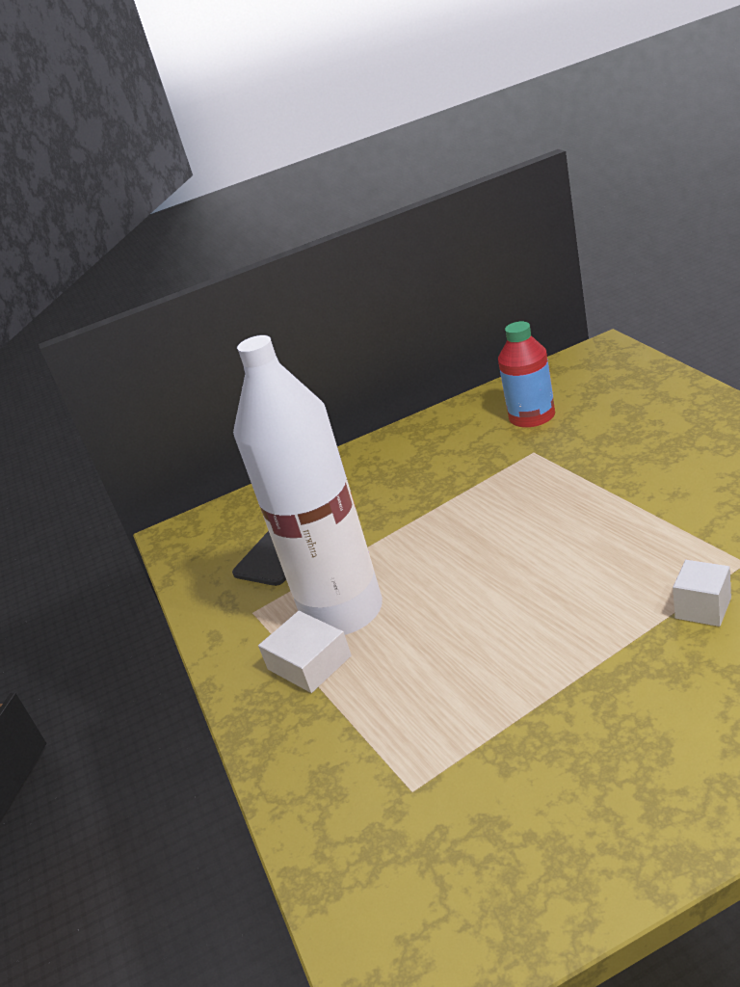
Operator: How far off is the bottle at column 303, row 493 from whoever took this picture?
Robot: 880 mm
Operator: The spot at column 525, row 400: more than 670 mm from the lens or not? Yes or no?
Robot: yes
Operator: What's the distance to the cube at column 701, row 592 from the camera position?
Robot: 848 mm
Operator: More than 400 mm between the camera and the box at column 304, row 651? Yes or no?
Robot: yes
